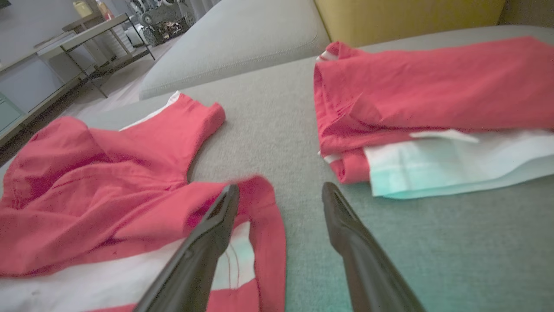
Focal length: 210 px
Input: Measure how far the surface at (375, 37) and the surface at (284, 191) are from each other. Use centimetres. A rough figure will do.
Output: The distance is about 43 cm.
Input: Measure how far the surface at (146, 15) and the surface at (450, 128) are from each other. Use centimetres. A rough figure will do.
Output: The distance is about 358 cm.
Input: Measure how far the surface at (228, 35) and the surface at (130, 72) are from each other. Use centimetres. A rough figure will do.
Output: The distance is about 215 cm.
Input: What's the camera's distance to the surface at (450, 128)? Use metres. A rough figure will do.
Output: 0.14 m from the camera.
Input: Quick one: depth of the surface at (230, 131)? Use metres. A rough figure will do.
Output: The camera is 0.23 m from the surface at (230, 131).
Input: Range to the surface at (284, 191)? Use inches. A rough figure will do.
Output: 6 in, roughly.
